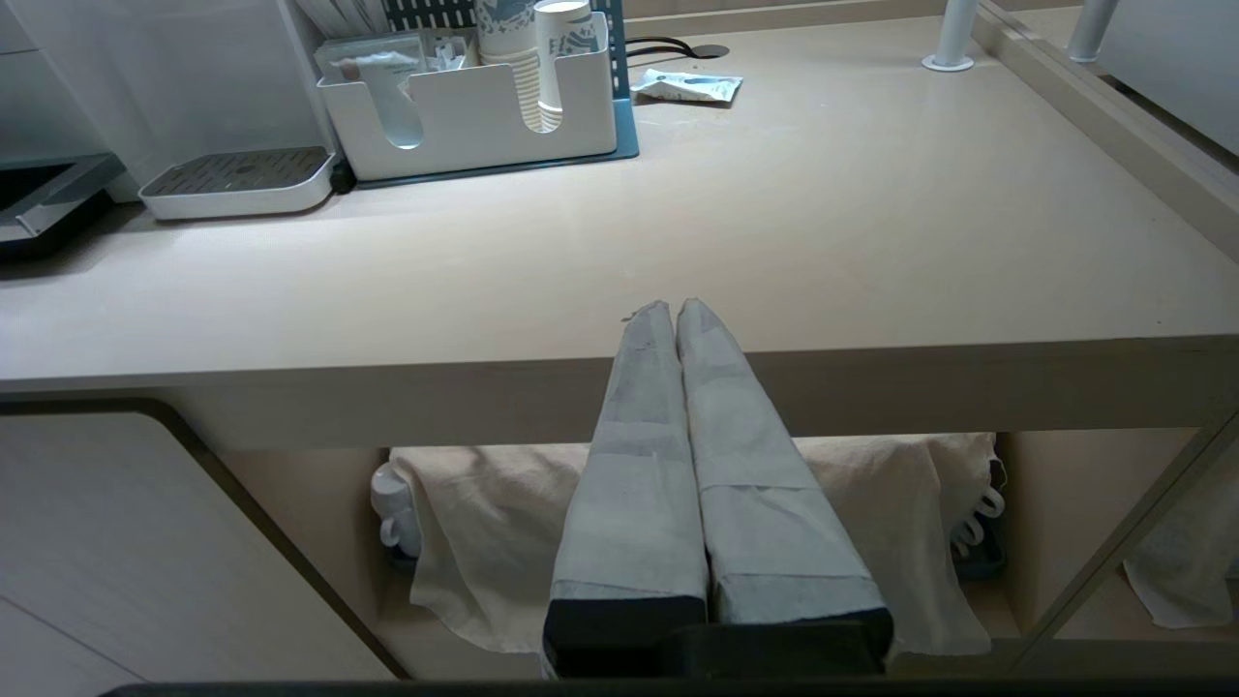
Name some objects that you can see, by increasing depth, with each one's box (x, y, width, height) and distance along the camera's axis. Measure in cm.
white plastic organizer: [318, 12, 299, 169], 63.2 cm
white sachet packet: [632, 69, 111, 34], 75.6 cm
beige cloth: [1124, 444, 115, 185], 76.3 cm
beige cloth: [391, 434, 602, 219], 80.1 cm

